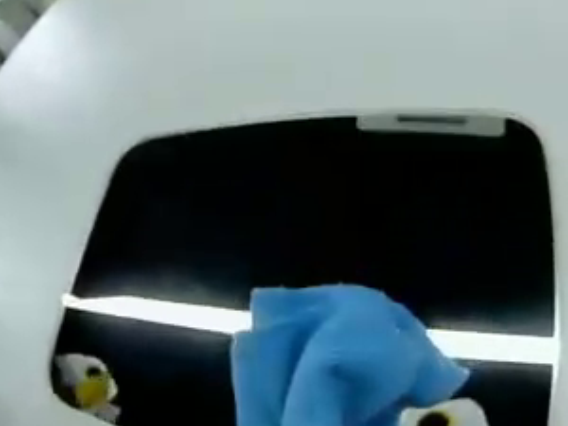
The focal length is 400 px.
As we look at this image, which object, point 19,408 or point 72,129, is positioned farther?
point 72,129

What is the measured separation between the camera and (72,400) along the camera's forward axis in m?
0.163

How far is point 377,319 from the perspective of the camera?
0.109 m

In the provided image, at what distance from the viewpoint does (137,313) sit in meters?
0.174

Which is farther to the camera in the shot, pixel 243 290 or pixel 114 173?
pixel 114 173

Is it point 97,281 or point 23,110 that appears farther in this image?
point 23,110

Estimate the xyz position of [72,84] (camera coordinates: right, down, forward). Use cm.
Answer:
(-21.3, -14.0, 35.5)

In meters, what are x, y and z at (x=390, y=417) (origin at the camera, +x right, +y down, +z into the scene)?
(0.029, 0.054, 0.094)

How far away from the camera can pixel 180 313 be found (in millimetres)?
165

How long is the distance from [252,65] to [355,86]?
75 millimetres

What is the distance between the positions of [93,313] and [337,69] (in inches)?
7.31

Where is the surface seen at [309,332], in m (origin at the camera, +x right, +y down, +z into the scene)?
(0.007, 0.034, 0.112)

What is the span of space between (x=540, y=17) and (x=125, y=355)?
30.0 cm

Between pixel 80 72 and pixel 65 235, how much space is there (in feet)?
0.726

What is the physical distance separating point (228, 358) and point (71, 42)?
0.493 metres

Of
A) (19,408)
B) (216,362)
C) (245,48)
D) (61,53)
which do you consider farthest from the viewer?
(61,53)

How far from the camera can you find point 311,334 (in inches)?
4.37

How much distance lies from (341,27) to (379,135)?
104 millimetres

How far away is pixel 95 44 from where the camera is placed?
15.40 inches

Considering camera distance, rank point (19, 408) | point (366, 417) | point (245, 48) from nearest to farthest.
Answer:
point (366, 417), point (19, 408), point (245, 48)

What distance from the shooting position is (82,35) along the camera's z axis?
44.1 cm

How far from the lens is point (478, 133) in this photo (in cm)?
15.9

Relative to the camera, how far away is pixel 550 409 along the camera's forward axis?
0.099 metres
